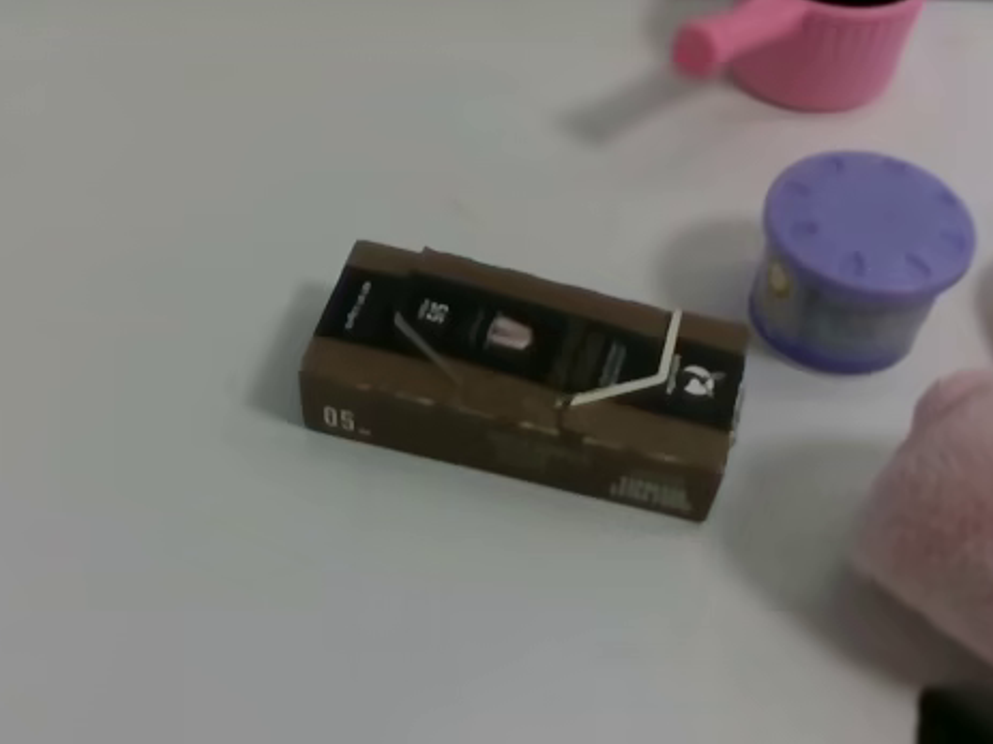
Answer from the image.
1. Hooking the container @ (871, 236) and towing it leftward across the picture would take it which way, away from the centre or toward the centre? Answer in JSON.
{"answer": "toward the centre"}
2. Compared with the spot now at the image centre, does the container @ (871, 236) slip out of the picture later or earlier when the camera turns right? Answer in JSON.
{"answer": "later"}
